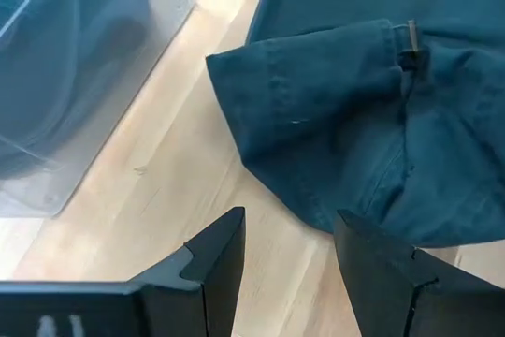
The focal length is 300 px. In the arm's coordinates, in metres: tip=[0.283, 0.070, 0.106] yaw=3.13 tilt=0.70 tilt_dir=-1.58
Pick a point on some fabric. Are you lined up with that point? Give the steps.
Fabric: pixel (372, 129)
Going straight down, the gripper lands at: (283, 252)
Gap right in the picture ≈ 0.055 m
Gap up in the picture ≈ 0.070 m
Picture right, in the arm's axes = (cos(yaw), sin(yaw)) = (cos(3.13), sin(3.13)) = (-1.000, 0.012)
Picture up, in the arm's axes = (-sin(yaw), cos(yaw)) = (-0.012, -1.000)
Move = gap right × picture right + gap up × picture up = 0.055 × (-1.000, 0.012) + 0.070 × (-0.012, -1.000) = (-0.056, -0.069) m
Target = tip + move = (0.283, 0.070) + (-0.056, -0.069) = (0.227, 0.001) m
Distance to move = √((-0.056)² + (-0.069)²) = 0.089 m
Lined up (within 0.02 m)? 0.089 ≥ 0.02, so no
